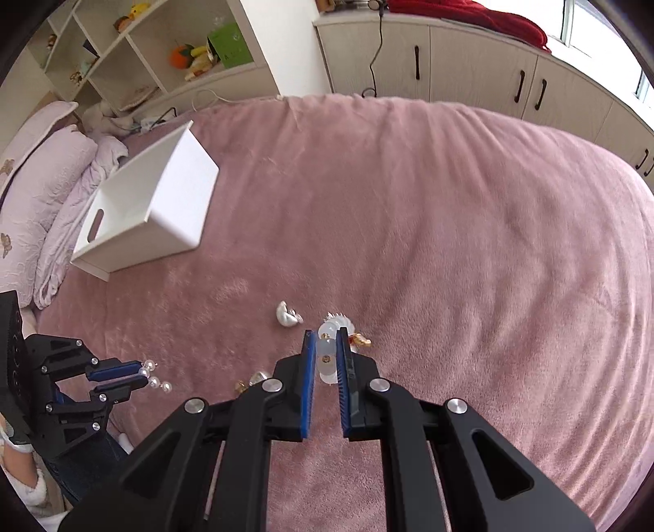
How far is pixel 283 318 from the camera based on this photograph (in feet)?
0.77

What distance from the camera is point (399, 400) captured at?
0.228 feet

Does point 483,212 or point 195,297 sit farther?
point 195,297

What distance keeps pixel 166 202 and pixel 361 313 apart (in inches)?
9.99

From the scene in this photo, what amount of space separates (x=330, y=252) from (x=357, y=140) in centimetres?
17.0

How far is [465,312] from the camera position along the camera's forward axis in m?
0.20

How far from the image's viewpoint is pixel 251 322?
0.817ft

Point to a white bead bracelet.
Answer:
(328, 351)

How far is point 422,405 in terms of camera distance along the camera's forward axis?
7.2 cm

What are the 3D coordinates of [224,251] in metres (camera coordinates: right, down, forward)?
(-0.126, -0.026, 0.291)

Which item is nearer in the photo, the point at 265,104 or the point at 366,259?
the point at 366,259

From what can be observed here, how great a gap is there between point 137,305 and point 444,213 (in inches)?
16.69

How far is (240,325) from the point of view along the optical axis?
0.25 m

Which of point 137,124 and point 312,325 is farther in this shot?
point 137,124

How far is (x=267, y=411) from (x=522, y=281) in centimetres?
24.2

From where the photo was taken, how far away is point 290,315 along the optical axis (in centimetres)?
23.5

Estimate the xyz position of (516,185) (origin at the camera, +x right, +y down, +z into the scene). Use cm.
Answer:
(22.3, -10.2, 22.0)

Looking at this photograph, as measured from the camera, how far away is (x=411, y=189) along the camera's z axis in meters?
0.26
